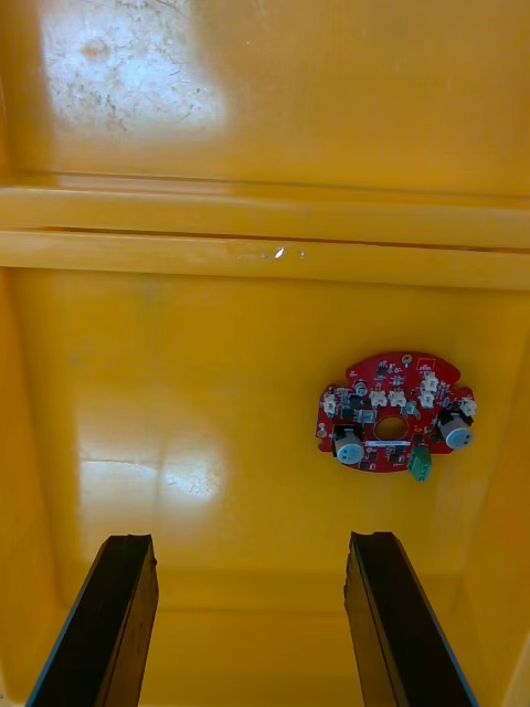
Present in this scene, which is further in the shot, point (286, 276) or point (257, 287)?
point (257, 287)

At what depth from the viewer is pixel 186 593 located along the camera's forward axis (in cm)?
32.6

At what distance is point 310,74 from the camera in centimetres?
20.7

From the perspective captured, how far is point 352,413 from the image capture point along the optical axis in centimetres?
25.9

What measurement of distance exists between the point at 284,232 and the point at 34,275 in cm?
15.0

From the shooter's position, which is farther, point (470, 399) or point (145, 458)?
point (145, 458)

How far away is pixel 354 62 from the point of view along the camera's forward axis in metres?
0.205

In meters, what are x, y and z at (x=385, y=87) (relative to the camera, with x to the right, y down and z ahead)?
(0.064, -0.124, 0.209)

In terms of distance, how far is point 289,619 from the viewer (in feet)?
1.083

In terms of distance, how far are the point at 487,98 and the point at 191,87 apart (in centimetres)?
14.5

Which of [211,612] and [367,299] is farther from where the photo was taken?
[211,612]

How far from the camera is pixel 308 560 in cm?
31.4

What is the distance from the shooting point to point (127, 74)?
0.207 metres

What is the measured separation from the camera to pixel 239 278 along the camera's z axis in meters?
0.239

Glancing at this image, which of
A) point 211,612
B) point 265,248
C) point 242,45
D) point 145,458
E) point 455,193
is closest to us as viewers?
point 265,248

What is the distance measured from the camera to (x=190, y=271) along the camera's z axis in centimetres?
17.7

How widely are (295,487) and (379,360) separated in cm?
10.8

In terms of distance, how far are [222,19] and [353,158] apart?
8.9cm

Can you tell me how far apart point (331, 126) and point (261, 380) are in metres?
0.143

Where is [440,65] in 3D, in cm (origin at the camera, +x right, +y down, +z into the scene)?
(8.9, -13.3, 20.6)

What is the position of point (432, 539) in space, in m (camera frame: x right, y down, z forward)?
(0.127, 0.141, 0.308)

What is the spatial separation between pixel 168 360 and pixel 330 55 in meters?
0.179

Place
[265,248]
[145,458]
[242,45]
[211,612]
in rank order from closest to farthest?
[265,248] < [242,45] < [145,458] < [211,612]
